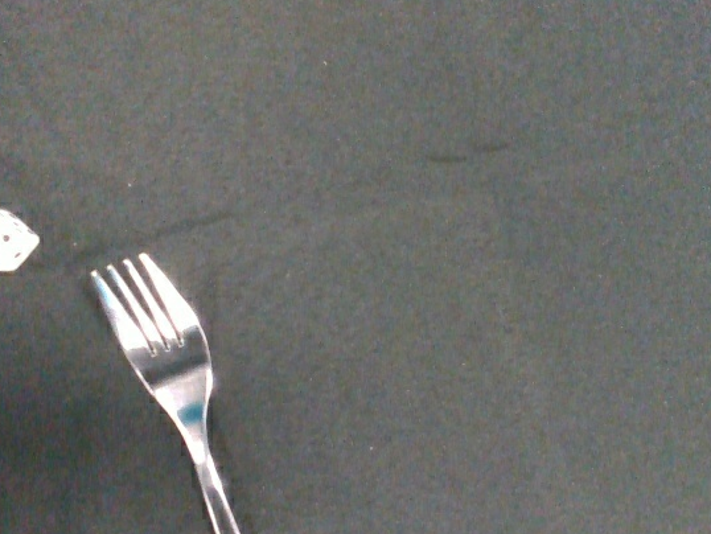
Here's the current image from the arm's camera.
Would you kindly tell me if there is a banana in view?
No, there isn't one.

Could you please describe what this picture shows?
A shiny metal fork lies on a dark cloth surface, with a white die partly visible at the left edge.

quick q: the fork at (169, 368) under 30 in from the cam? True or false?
True

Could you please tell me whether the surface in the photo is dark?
Yes, the surface is dark.

